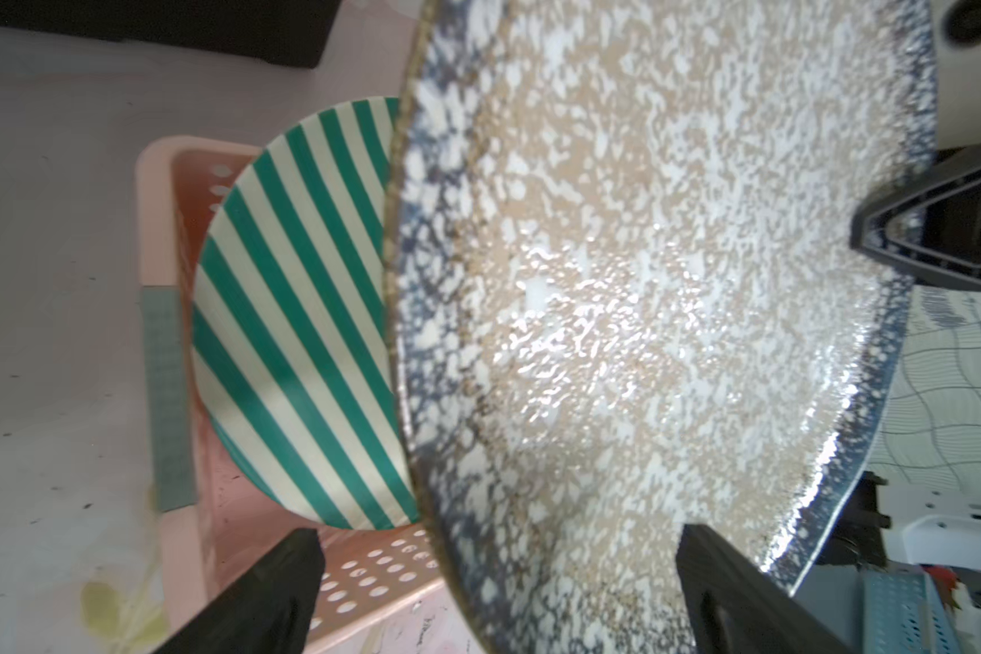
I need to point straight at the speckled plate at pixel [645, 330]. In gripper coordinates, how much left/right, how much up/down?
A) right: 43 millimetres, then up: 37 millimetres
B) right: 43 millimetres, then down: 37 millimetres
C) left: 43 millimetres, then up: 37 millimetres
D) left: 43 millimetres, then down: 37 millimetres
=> A
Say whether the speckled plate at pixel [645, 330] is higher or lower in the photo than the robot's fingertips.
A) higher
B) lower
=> A
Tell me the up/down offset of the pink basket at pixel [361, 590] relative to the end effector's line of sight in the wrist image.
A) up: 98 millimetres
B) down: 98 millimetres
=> B
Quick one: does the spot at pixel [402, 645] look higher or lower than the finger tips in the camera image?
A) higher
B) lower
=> B
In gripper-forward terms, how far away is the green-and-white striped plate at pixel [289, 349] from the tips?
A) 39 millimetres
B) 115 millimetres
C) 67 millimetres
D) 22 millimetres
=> B
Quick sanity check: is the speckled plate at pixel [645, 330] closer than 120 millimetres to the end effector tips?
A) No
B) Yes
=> B
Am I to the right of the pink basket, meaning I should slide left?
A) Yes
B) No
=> A
